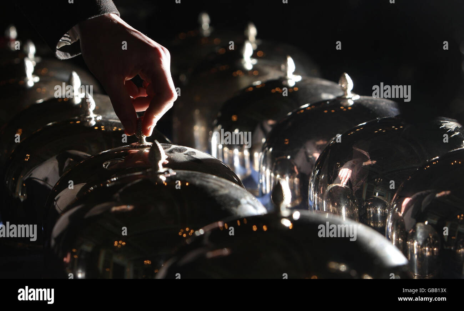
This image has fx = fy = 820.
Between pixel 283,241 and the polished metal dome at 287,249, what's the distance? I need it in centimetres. Around 0.8 cm, point to point.
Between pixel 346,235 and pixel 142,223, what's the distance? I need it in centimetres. Around 20.1 cm, point to point.
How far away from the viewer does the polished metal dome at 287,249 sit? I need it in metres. Roughly 0.735 m.
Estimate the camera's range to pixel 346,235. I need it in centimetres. Roughly 75.0 cm.
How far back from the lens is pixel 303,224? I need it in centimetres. Roughly 75.8 cm.
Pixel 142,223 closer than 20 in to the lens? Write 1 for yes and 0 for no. 0
